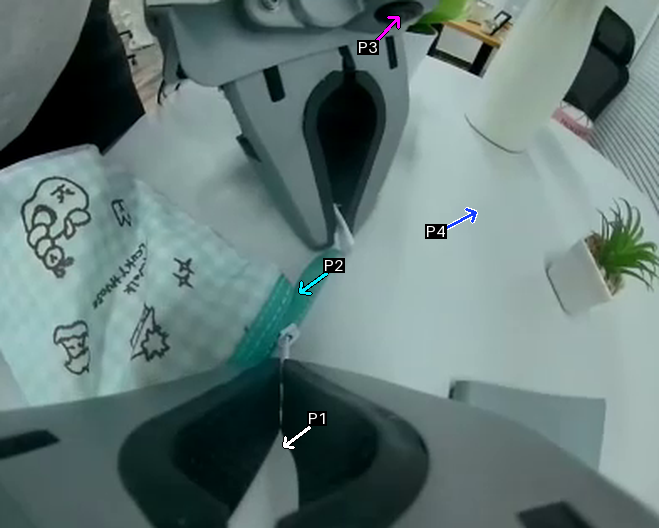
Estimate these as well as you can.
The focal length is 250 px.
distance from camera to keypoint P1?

118 mm

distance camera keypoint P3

64 mm

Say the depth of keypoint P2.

127 mm

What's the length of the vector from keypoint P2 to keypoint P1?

82 mm

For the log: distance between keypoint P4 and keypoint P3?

176 mm

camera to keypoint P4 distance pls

204 mm

